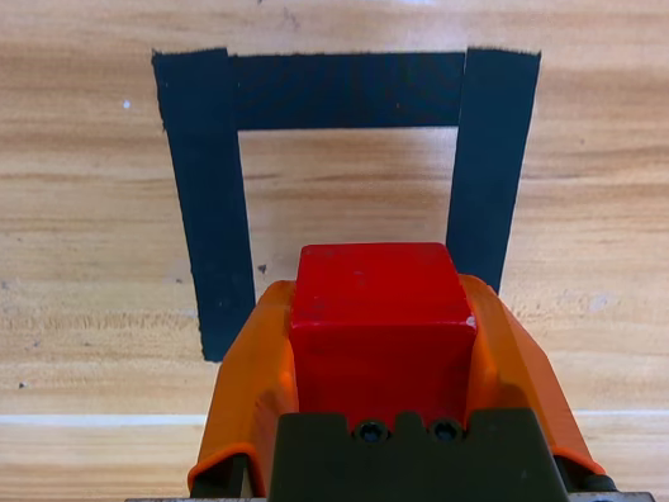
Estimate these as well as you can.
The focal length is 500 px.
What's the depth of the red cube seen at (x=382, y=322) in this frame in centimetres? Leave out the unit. 10.8
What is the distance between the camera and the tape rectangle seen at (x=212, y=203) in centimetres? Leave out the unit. 15.3
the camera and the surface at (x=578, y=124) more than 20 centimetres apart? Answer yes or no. no
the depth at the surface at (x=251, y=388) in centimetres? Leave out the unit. 9.9
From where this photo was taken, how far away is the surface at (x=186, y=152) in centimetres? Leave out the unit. 14.6
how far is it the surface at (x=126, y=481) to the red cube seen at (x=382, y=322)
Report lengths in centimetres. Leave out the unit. 16.6
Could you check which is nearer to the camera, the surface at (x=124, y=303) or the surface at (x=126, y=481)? surface at (x=124, y=303)
